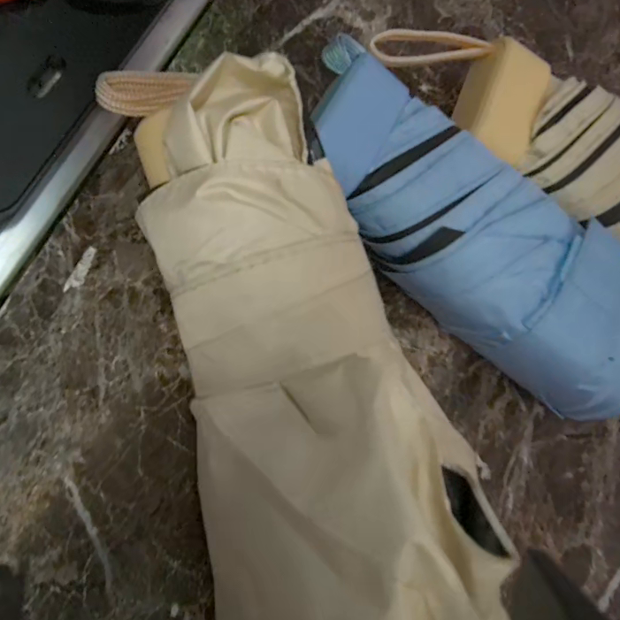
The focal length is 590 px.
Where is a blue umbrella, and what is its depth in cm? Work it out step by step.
Location: (530, 283)
Edges: (422, 304), (520, 174)
Size in the image = √((520 - 422)² + (304 - 174)²) = 163 px
Real size ≈ 5.8 cm
Distance from the camera = focal length × real size / size in the image = 590 × 5.8 / 163 = 21.0 cm
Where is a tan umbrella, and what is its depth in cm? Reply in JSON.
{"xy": [294, 386], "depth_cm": 15.4}
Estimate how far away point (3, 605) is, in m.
0.082
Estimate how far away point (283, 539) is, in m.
0.141
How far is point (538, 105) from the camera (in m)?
0.243
